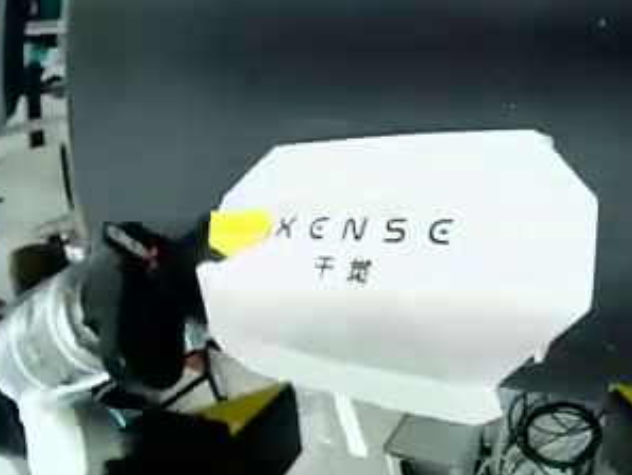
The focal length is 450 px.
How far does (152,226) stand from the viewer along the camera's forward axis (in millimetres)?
551

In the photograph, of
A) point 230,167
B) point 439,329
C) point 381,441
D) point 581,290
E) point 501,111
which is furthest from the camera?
point 381,441

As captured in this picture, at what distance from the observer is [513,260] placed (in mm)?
207

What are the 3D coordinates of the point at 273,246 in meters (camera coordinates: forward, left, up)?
(0.298, 0.029, -0.006)

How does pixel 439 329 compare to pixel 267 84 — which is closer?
pixel 439 329

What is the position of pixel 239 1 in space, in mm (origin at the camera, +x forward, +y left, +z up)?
(372, 84, 214)

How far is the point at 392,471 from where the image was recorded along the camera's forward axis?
108.2 cm

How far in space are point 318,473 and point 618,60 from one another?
6.900ft

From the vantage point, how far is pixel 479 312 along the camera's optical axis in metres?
0.21

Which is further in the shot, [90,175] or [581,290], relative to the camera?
[90,175]

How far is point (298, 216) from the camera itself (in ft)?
0.98

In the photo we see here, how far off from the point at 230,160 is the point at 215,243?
136mm

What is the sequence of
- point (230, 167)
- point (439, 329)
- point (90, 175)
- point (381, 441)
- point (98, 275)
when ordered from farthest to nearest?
point (381, 441) > point (90, 175) > point (230, 167) > point (98, 275) > point (439, 329)

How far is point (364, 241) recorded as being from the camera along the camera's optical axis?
258 mm

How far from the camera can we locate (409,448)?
42.15 inches

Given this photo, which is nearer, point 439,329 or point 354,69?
point 439,329

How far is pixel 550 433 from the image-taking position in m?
0.97

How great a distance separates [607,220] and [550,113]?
0.08 meters

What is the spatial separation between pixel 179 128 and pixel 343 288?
1.002ft

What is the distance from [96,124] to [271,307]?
47.9 centimetres

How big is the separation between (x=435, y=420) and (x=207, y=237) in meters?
1.05

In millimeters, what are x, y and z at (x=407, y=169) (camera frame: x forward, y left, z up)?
(269, -56, 42)

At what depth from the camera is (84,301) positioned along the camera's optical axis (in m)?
0.35
